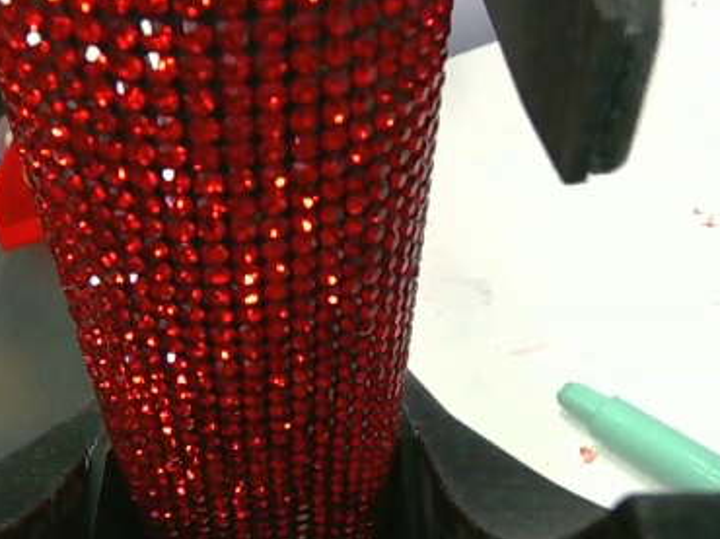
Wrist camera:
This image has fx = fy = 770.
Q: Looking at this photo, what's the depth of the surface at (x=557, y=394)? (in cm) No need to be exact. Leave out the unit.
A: 57
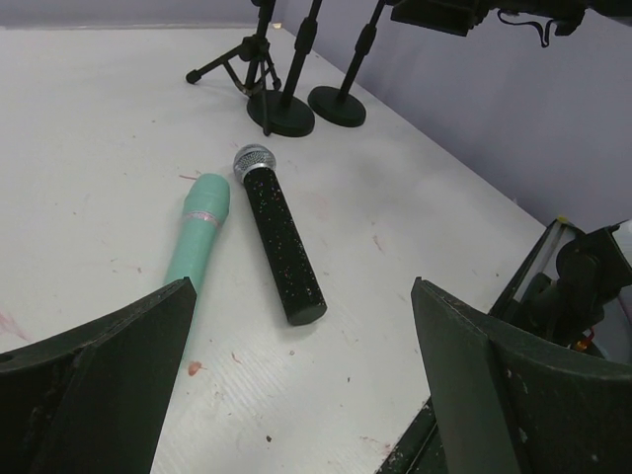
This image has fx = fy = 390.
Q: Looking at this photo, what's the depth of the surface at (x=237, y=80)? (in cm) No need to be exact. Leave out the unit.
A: 59
